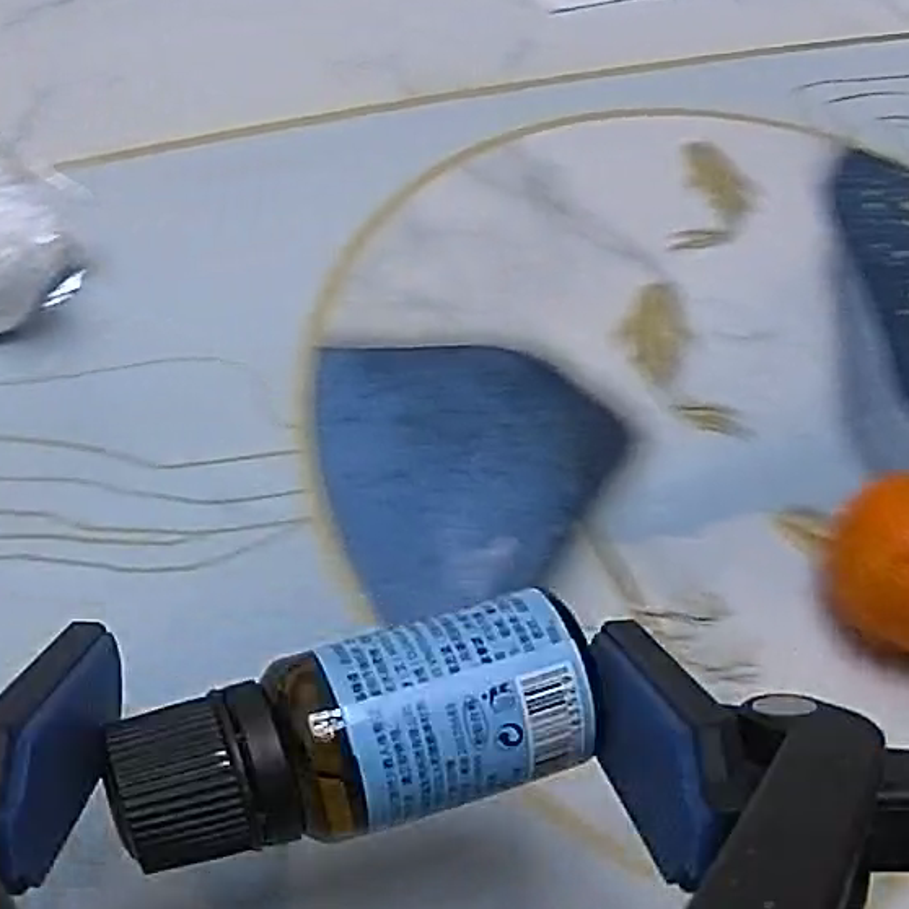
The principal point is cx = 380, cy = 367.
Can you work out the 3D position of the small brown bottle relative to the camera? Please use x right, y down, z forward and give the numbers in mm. (3, 42, 134)
